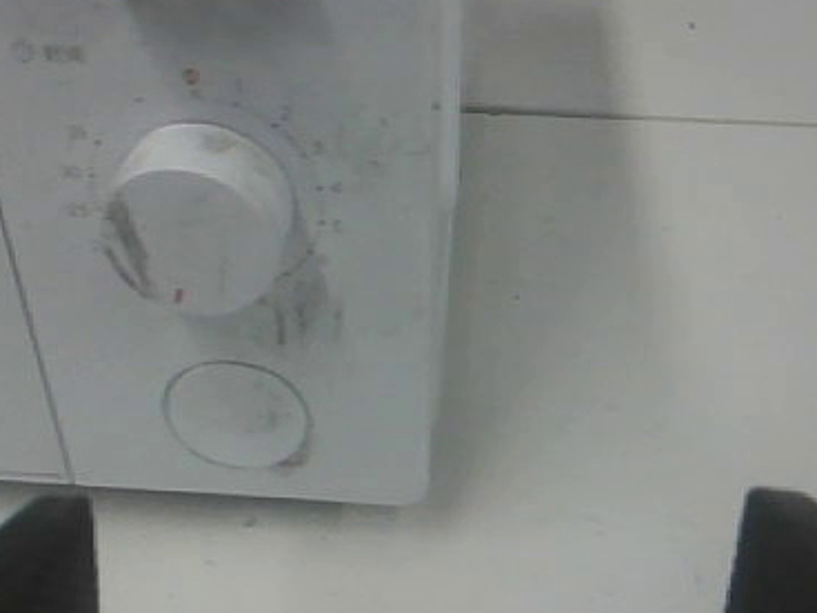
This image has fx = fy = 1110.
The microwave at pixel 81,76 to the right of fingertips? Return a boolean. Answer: False
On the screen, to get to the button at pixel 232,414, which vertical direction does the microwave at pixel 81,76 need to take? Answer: Down.
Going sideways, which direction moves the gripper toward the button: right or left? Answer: Left.
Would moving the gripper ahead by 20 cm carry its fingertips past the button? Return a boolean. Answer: True
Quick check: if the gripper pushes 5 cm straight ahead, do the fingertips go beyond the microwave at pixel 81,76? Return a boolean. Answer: False
